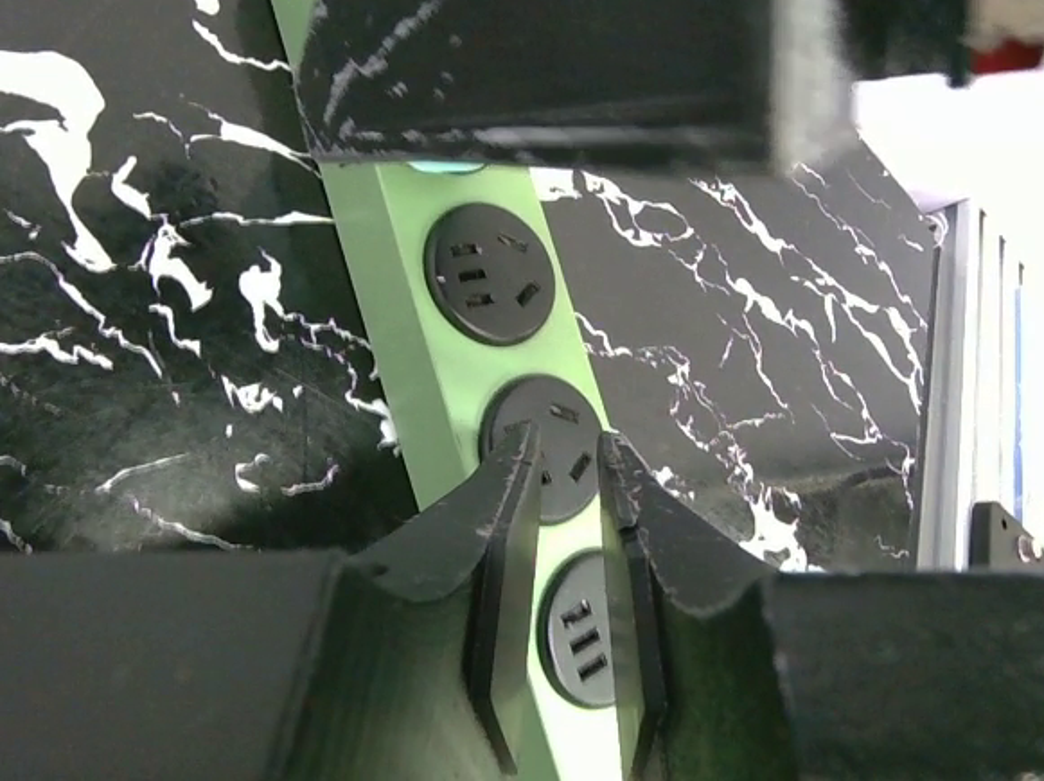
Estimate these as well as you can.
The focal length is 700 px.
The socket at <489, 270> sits 17 cm from the camera.
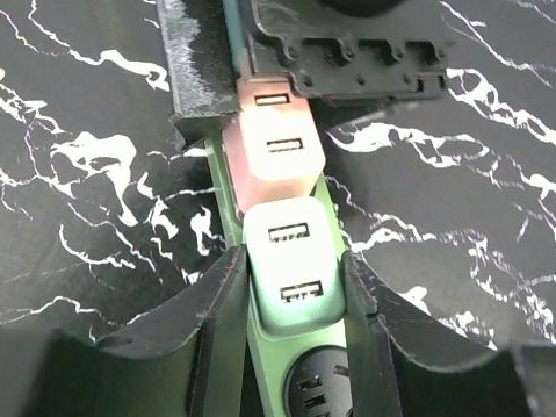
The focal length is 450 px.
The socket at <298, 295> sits 13 cm from the camera.
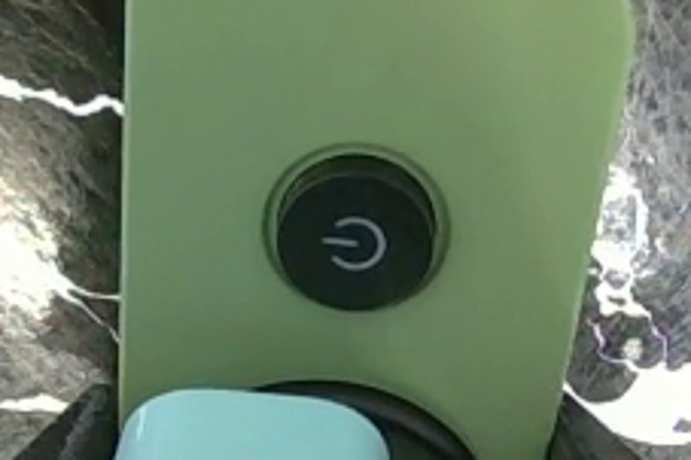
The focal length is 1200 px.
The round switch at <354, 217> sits 11 cm from the camera.
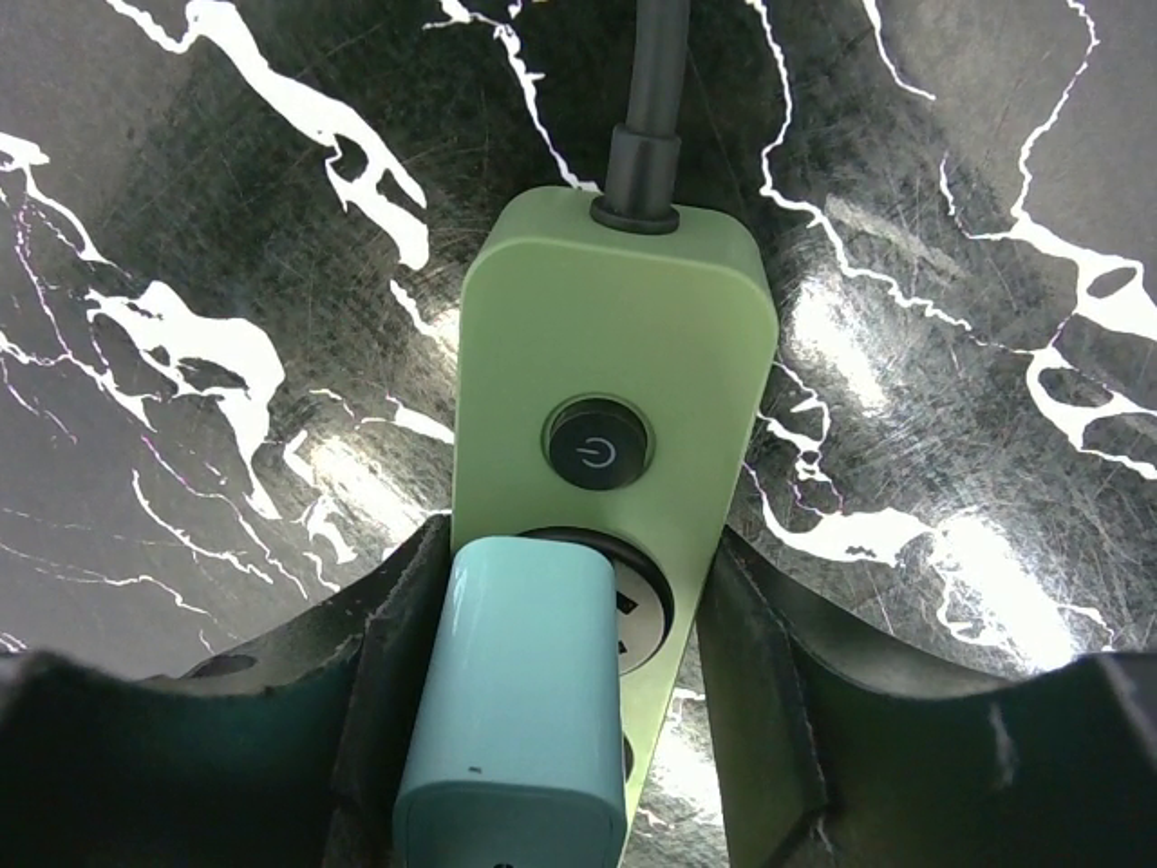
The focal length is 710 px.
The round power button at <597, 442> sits 11 cm from the camera.
